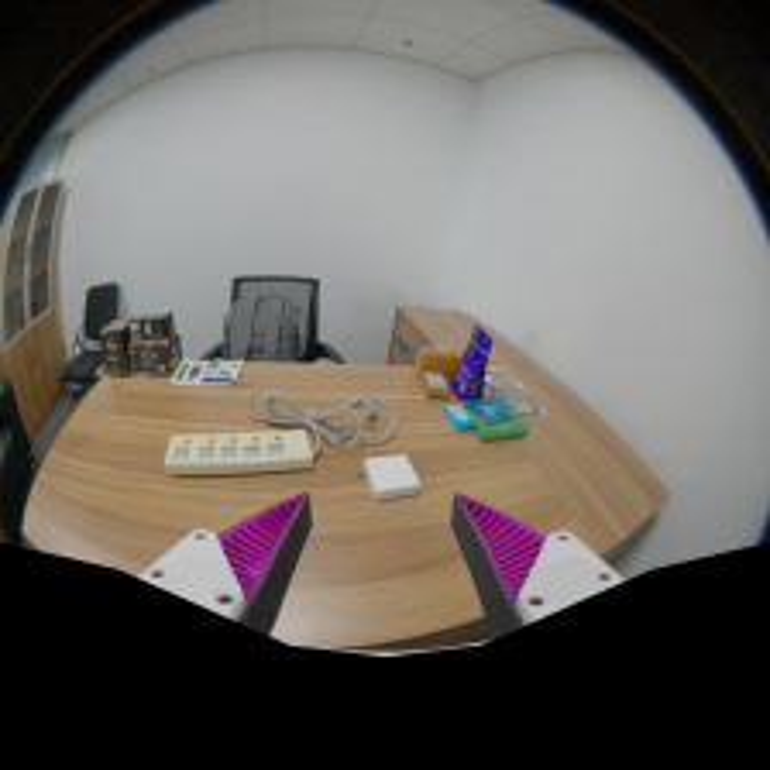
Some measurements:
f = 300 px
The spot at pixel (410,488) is 0.021 m above the tabletop.
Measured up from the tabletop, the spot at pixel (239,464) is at 0.028 m.
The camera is 0.387 m above the tabletop.
